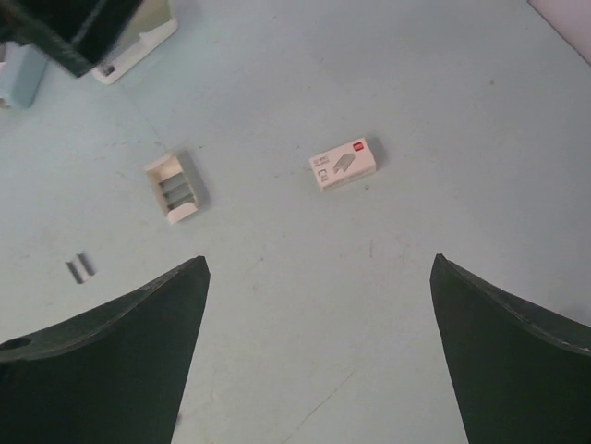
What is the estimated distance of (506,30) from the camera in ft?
1.262

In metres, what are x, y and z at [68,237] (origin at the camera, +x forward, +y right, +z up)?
(0.398, -0.218, -0.015)

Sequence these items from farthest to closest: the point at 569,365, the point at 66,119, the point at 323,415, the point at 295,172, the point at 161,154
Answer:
the point at 66,119 > the point at 161,154 > the point at 295,172 > the point at 323,415 > the point at 569,365

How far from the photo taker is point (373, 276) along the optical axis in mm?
345

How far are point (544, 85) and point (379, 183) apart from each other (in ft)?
0.614

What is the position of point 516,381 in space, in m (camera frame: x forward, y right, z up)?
(0.082, 0.048, -0.034)

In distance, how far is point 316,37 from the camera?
1.361 feet

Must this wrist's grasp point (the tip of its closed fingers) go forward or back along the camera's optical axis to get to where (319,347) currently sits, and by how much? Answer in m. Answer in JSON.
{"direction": "forward", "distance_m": 0.187}

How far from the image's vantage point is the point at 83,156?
0.418m

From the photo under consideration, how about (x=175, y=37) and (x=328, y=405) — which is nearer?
(x=328, y=405)

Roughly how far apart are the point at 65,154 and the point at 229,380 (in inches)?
11.19

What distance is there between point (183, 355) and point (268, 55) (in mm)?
362

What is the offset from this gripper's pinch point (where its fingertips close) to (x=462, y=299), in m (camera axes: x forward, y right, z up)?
(-0.035, 0.041, -0.006)

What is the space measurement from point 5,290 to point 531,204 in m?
0.494

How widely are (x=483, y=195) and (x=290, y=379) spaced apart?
0.765ft

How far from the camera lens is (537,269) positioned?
0.325m

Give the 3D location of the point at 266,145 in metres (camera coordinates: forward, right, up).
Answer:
(0.392, -0.028, 0.074)

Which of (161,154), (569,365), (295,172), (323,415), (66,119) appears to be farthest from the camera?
(66,119)

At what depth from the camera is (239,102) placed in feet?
1.340

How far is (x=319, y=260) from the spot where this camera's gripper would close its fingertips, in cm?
20.7

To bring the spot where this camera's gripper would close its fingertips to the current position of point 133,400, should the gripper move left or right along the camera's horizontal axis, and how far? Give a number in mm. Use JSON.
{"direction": "left", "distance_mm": 46}

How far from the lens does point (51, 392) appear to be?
0.216ft

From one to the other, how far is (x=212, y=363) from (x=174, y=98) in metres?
0.265

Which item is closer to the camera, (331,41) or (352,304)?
(352,304)

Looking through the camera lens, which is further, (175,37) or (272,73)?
(175,37)

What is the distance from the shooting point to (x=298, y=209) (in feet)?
1.214

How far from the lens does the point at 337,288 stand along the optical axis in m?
0.347
